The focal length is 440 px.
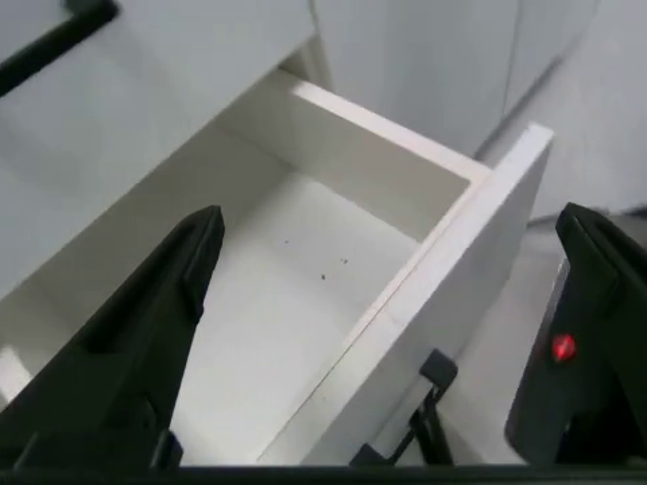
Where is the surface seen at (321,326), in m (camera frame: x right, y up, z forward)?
(-0.001, -0.080, 0.420)

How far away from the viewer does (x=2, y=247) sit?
0.913 feet

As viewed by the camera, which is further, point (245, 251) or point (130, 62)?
point (245, 251)

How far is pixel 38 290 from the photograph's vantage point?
489 millimetres

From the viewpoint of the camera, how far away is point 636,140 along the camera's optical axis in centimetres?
81.3

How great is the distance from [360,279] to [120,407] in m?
0.37

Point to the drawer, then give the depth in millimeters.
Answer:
(506,175), 271 millimeters

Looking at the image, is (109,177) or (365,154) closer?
(109,177)

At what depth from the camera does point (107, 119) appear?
285mm

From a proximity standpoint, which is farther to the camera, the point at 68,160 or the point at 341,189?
the point at 341,189

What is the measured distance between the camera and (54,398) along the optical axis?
73 millimetres

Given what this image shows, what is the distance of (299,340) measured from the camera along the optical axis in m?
0.42

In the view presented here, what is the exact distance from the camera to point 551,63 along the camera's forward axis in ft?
3.08

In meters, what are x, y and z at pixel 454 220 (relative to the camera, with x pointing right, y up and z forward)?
(0.079, 0.013, 0.258)

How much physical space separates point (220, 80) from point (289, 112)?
4.17 inches

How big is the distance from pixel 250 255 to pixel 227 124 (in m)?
0.19

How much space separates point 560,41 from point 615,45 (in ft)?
0.65

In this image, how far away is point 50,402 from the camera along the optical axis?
7.2cm
